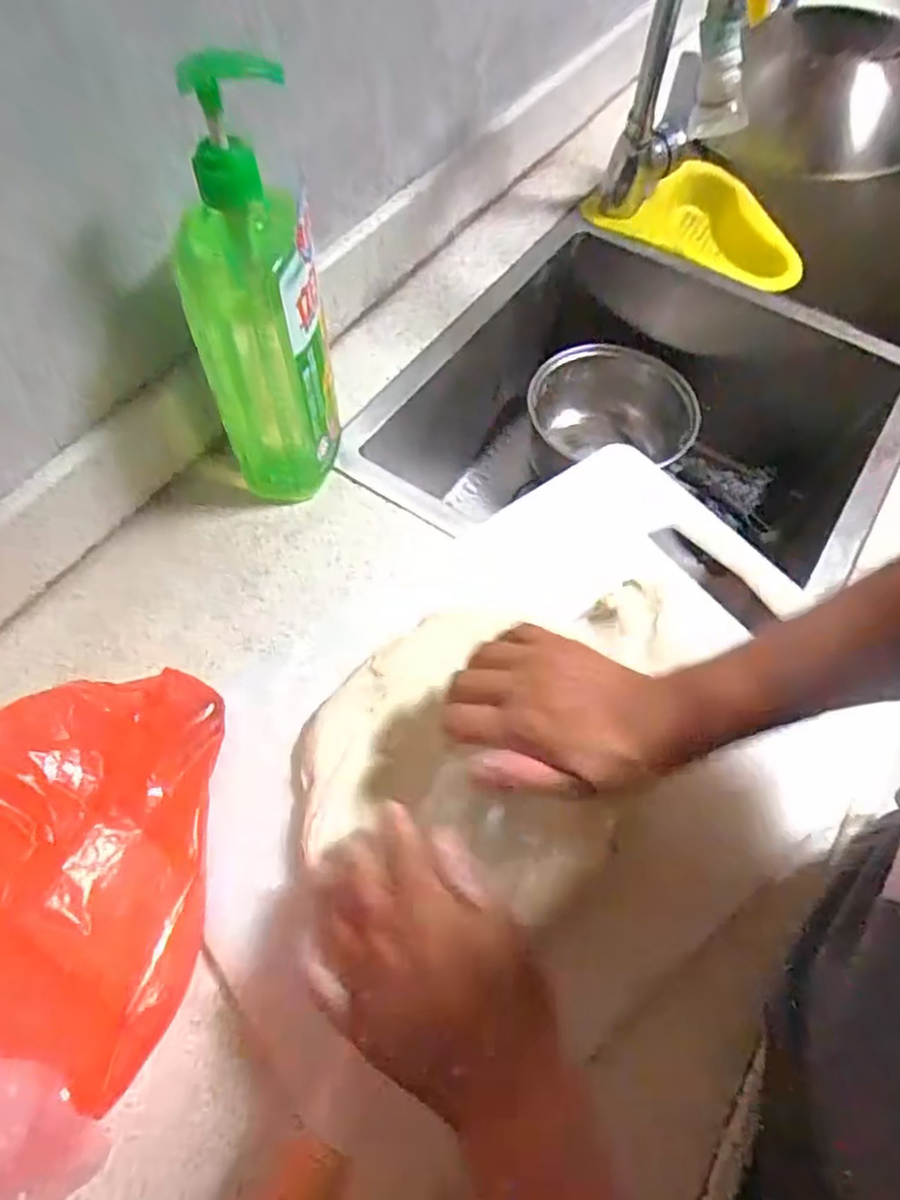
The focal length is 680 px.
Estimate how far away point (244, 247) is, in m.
0.449
